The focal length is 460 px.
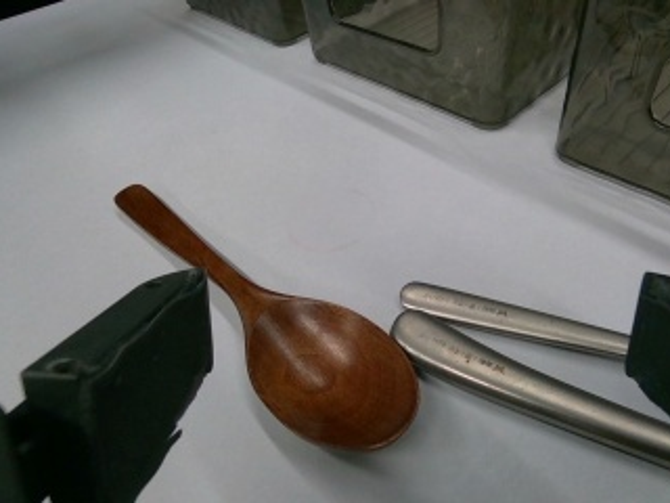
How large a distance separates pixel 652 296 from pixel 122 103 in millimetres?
324

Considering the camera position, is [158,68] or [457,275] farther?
[158,68]

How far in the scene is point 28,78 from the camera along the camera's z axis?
1.199ft

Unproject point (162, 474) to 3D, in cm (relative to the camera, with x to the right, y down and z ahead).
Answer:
(-5.1, 6.6, 13.9)

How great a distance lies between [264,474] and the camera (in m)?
0.13

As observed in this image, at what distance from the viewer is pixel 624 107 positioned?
16.3cm

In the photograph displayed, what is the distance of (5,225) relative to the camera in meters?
0.24

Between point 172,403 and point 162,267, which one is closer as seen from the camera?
point 172,403

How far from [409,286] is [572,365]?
0.06m

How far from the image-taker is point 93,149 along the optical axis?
27.7 centimetres

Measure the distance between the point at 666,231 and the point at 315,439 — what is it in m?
0.15

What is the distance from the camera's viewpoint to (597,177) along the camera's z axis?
0.615 ft

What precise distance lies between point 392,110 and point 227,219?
0.358 feet

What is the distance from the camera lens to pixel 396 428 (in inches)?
4.62

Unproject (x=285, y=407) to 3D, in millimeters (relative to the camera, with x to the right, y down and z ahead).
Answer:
(-13, 44, 129)

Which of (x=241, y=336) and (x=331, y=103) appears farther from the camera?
(x=331, y=103)

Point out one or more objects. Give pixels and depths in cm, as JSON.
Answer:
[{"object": "spoon", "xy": [327, 372], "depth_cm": 12.9}]

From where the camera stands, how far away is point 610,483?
0.370 ft
